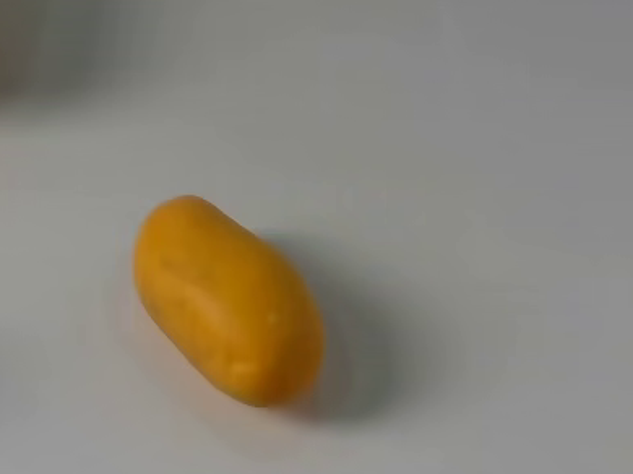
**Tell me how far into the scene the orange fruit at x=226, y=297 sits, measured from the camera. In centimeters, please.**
40.9 centimetres

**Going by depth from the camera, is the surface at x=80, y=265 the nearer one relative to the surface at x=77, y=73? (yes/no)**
yes

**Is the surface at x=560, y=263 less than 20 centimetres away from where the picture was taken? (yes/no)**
no

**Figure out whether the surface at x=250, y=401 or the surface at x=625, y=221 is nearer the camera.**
the surface at x=250, y=401

